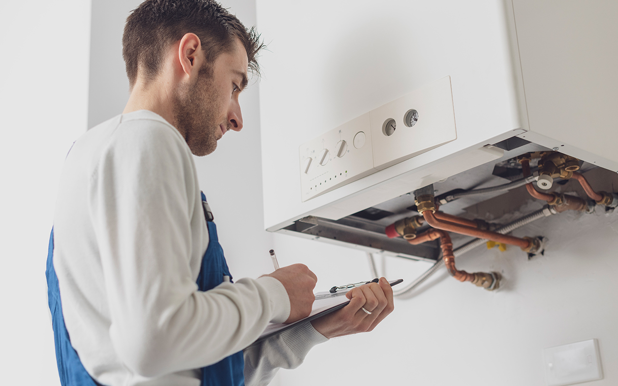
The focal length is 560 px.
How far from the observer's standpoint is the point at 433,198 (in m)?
1.01

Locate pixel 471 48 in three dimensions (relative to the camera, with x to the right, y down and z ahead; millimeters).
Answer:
(239, -213, 825)

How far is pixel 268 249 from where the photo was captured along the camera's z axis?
1859mm

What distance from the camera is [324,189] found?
103 cm

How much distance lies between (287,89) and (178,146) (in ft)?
1.91

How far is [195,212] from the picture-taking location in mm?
648

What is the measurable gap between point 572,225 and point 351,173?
0.49 meters

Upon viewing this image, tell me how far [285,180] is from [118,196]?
575 millimetres

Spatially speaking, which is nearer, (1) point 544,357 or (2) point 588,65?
(2) point 588,65

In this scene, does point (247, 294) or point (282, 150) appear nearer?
point (247, 294)

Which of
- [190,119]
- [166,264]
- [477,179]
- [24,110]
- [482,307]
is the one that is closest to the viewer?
[166,264]

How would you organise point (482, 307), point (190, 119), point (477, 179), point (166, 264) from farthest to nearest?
point (482, 307) > point (477, 179) > point (190, 119) > point (166, 264)

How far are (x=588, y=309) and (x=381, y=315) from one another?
0.48m

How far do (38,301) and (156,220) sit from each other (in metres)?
1.02

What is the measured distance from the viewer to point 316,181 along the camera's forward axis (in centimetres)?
105

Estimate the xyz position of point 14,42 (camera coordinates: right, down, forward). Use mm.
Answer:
(-873, -446, 1669)

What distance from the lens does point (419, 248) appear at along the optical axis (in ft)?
4.30

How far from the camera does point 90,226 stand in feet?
2.04

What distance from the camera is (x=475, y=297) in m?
1.26

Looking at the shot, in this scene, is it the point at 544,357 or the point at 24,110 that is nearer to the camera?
the point at 544,357

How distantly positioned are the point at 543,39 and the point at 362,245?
1.91 ft

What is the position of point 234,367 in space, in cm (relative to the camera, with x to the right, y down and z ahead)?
(-9, 21, 66)

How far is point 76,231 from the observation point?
0.63m
